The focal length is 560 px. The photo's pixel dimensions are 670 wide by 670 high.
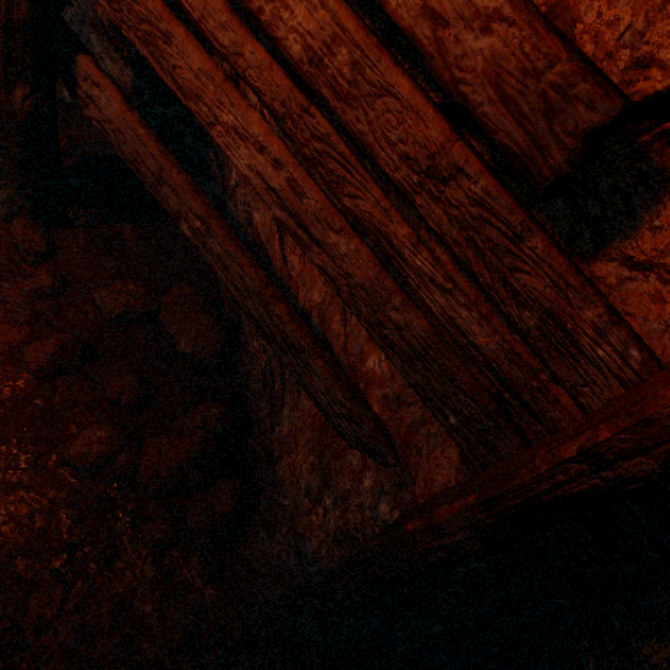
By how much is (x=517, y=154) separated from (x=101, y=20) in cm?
292

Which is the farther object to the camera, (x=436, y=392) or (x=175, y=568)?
(x=175, y=568)

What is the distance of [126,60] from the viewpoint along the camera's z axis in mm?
3332

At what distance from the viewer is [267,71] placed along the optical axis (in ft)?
5.92

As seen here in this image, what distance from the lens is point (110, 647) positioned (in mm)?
2297

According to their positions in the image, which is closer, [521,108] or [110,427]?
[521,108]

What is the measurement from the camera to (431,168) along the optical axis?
1.48 metres

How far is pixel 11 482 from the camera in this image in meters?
2.54

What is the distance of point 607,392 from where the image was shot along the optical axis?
1.33 meters

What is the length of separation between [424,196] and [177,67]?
113cm

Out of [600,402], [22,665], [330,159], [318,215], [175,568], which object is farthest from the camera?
[175,568]

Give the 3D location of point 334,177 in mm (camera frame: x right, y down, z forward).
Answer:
(6, -466, 1764)

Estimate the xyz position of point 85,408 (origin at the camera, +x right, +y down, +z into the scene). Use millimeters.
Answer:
(-1196, 371, 2822)

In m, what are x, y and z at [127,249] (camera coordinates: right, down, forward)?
(-1.17, -0.47, 3.42)

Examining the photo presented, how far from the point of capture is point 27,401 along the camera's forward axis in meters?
2.74

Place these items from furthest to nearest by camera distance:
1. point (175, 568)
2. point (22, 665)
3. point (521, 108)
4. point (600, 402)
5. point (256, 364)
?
point (256, 364) → point (175, 568) → point (22, 665) → point (600, 402) → point (521, 108)

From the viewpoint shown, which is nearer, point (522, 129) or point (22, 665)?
point (522, 129)

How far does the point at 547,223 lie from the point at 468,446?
724 millimetres

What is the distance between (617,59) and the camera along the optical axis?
1265 millimetres

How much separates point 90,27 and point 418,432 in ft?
10.1

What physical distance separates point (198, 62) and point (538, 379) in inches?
60.2

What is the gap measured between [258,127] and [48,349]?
158 cm

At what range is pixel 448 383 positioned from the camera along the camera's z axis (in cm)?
172
